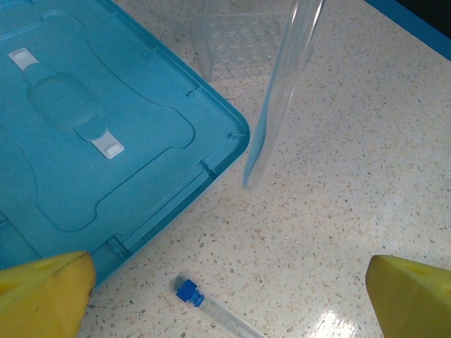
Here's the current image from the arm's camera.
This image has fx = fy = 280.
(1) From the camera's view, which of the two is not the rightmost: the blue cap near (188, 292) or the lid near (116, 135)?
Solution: The lid.
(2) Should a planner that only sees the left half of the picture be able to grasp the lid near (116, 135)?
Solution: Yes.
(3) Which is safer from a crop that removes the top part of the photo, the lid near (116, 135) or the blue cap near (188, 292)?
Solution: The blue cap.
